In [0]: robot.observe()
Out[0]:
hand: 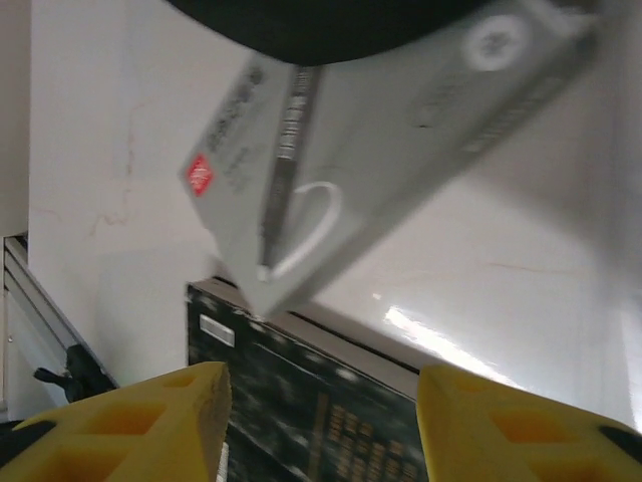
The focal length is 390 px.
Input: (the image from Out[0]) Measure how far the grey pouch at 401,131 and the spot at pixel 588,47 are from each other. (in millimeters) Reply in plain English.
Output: Taking depth into account, the grey pouch at 401,131 and the spot at pixel 588,47 are 60 millimetres apart.
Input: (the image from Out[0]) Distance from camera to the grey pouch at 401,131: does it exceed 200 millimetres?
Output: no
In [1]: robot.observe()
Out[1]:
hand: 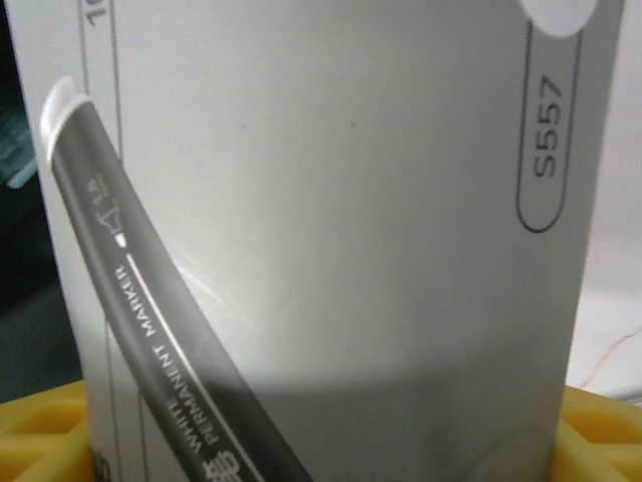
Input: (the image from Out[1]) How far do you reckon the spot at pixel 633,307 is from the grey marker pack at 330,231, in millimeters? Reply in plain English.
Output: The Euclidean distance from the spot at pixel 633,307 to the grey marker pack at 330,231 measures 271 millimetres.
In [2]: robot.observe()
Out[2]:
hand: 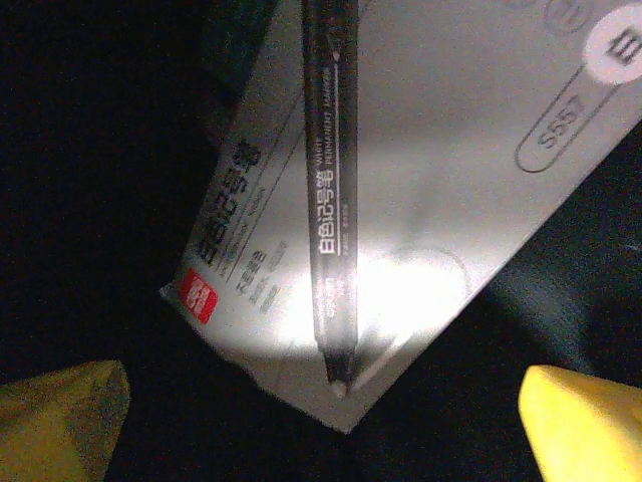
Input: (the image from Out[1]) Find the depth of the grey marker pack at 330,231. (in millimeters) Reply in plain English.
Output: The depth of the grey marker pack at 330,231 is 46 millimetres.
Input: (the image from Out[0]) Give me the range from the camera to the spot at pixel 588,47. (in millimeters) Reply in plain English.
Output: Measured from the camera, the spot at pixel 588,47 is 116 millimetres away.
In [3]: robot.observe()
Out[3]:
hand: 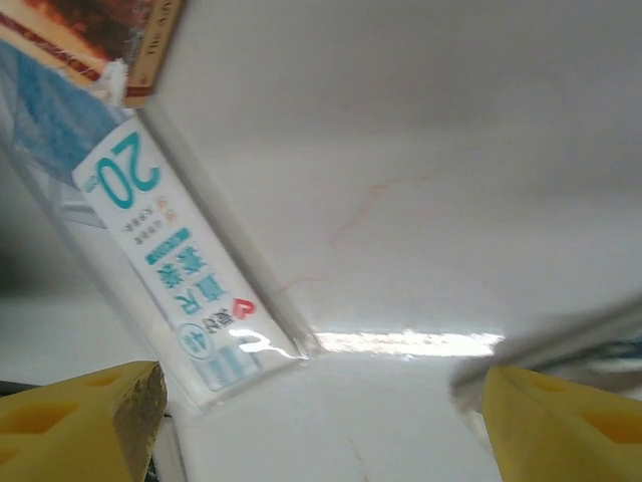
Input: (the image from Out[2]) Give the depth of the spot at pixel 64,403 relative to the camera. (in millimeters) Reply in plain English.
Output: The distance from the camera to the spot at pixel 64,403 comes out to 73 millimetres.
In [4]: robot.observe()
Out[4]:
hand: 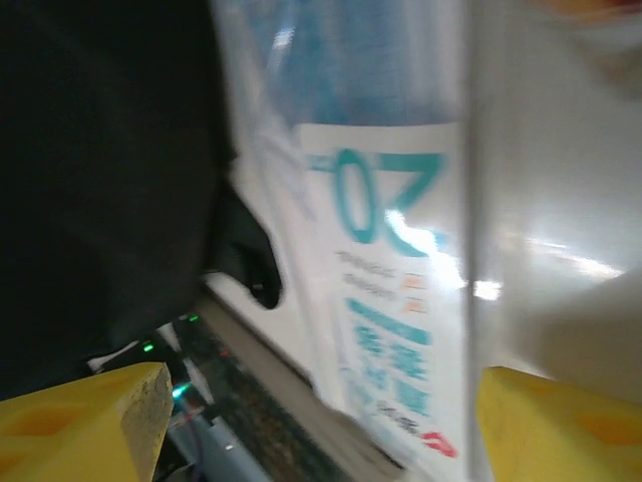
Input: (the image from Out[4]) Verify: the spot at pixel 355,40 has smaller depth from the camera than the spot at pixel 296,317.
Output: yes
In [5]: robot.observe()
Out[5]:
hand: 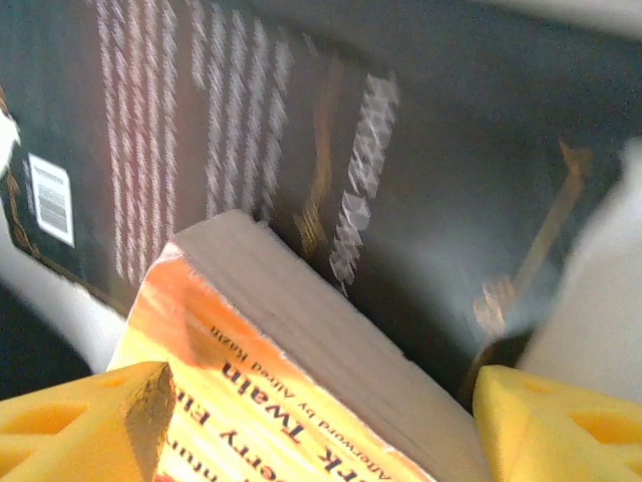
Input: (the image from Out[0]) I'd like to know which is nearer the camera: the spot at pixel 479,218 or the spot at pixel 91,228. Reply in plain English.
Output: Of the two, the spot at pixel 479,218 and the spot at pixel 91,228, the one nearest the camera is the spot at pixel 479,218.
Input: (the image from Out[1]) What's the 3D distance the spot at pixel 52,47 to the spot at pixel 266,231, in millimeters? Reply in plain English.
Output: distance from the spot at pixel 52,47 to the spot at pixel 266,231 is roughly 36 millimetres
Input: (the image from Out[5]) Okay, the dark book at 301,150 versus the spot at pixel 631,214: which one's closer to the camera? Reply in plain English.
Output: Depth-wise, of the dark book at 301,150 and the spot at pixel 631,214, the nearer is the spot at pixel 631,214.
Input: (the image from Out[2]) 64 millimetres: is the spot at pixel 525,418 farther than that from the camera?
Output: yes
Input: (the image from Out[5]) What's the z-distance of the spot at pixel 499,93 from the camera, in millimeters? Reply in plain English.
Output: From the lens, the spot at pixel 499,93 is about 71 millimetres away.
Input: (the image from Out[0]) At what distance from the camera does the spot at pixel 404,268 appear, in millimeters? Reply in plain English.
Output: The z-distance from the camera to the spot at pixel 404,268 is 163 millimetres.
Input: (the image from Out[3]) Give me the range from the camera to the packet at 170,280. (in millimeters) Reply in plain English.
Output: The camera is separated from the packet at 170,280 by 193 millimetres.
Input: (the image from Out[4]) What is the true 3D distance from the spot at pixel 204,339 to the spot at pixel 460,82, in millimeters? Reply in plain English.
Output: As the crow flies, the spot at pixel 204,339 to the spot at pixel 460,82 is 224 millimetres.
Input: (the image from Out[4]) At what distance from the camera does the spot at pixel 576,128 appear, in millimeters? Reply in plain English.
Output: The depth of the spot at pixel 576,128 is 66 millimetres.
